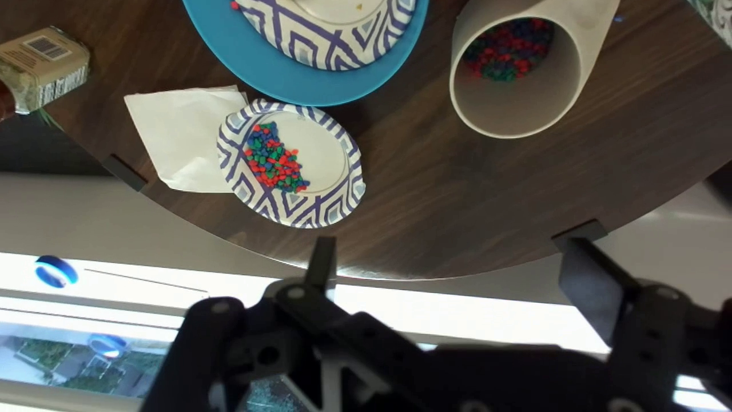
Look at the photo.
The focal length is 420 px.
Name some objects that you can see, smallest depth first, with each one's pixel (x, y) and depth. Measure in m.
1. beige plastic cup: [529, 105], 0.305 m
2. blue plate: [226, 31], 0.321 m
3. patterned paper plate: [329, 35], 0.322 m
4. brown bottle: [7, 103], 0.339 m
5. patterned paper plate: [330, 158], 0.440 m
6. white paper napkin: [178, 130], 0.441 m
7. blue tape roll: [55, 272], 0.988 m

